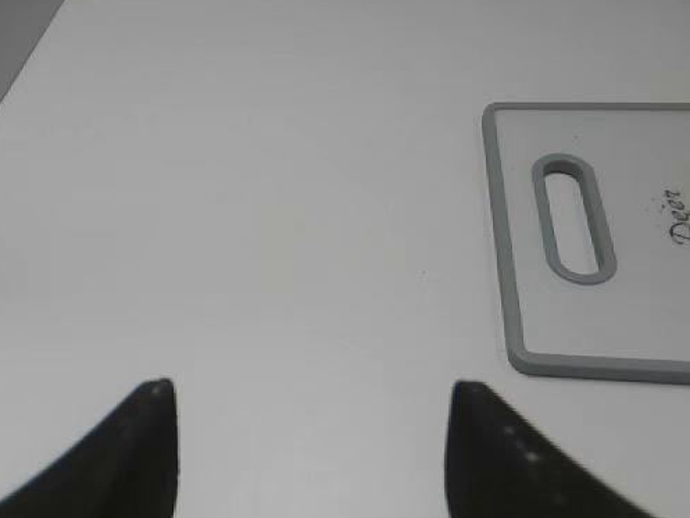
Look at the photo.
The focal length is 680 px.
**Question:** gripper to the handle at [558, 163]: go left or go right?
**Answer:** Right

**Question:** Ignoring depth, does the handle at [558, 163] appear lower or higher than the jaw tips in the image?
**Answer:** Higher

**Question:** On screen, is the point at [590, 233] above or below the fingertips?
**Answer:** Above

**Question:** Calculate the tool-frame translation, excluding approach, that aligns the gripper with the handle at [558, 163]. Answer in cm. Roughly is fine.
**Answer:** Right 18 cm / down 4 cm

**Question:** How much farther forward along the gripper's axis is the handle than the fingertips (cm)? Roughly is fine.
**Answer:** 37 cm

